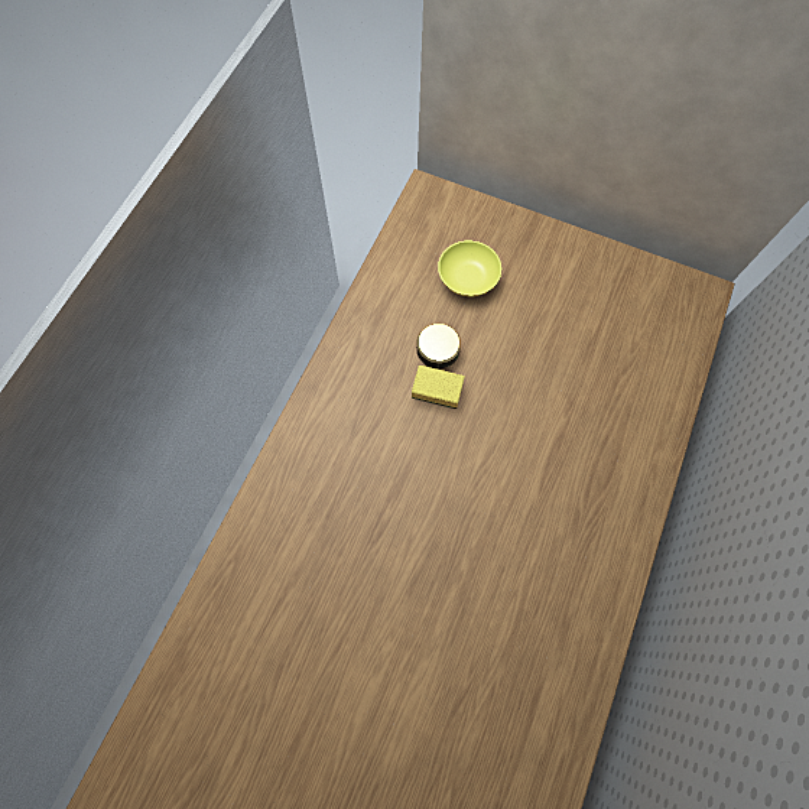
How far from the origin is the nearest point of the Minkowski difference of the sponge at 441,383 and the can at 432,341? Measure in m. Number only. 0.012
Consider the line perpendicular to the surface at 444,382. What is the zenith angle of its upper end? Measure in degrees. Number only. 0
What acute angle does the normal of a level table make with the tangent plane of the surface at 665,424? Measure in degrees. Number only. 90
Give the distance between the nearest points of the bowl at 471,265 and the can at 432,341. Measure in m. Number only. 0.072
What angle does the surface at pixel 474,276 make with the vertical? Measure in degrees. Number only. 90
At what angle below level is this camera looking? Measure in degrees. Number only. 69
